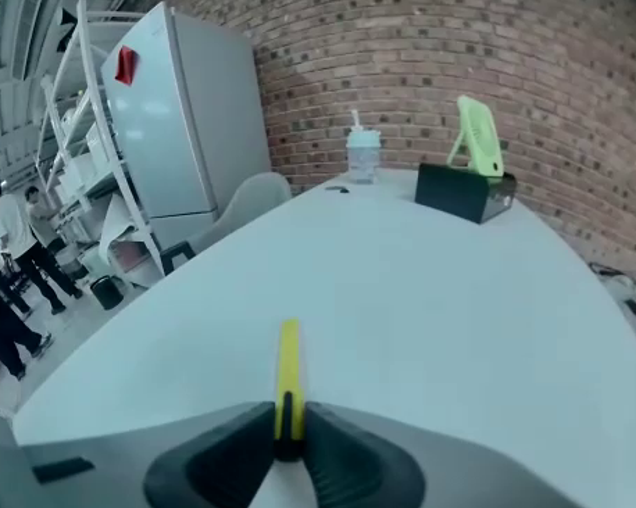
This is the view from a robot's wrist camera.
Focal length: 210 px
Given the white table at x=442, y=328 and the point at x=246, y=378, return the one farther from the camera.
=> white table at x=442, y=328
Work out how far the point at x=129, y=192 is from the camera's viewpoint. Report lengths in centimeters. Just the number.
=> 84.9
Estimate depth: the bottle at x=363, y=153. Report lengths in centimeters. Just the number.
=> 58.1
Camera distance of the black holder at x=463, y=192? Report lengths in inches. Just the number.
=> 13.7
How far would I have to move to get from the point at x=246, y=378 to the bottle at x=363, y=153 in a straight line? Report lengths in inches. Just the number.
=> 24.2
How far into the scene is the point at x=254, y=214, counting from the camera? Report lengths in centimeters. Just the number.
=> 67.6
